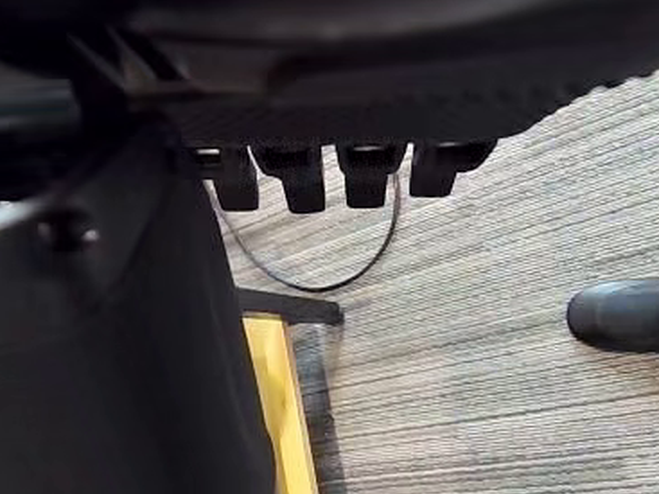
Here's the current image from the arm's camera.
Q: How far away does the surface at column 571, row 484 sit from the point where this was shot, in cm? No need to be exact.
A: Close to 53 centimetres.
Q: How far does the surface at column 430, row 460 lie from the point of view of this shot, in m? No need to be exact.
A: Roughly 0.60 metres.
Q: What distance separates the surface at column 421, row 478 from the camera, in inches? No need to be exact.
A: It's 24 inches away.
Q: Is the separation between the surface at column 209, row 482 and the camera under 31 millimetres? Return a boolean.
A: False
